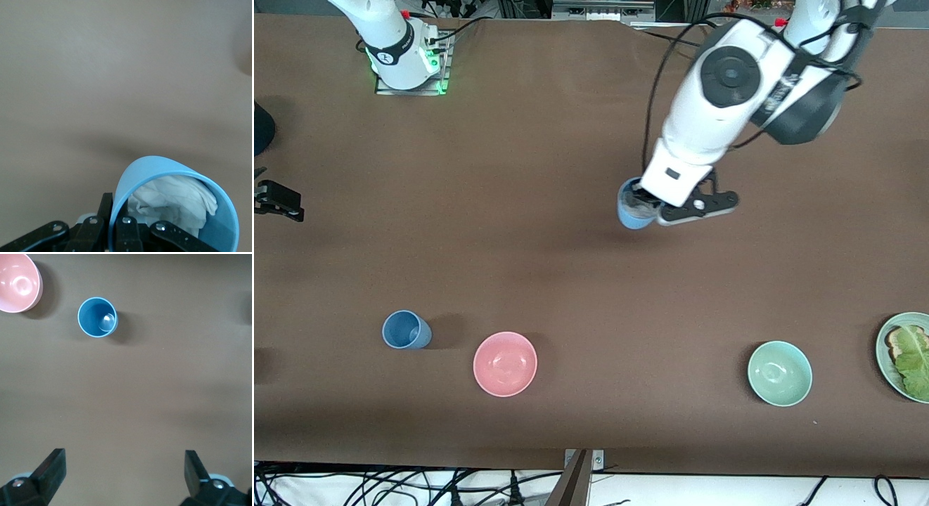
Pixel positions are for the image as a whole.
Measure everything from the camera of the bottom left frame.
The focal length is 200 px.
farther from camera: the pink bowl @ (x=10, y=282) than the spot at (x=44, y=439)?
no
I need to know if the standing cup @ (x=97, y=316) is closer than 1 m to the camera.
yes
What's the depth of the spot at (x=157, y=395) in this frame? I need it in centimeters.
54.2 cm.
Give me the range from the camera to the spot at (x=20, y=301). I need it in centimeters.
Around 50.7 cm.
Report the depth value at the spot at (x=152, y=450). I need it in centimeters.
It's about 57.6 cm away.
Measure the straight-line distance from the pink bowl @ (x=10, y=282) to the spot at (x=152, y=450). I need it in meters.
My estimate is 0.564 m.
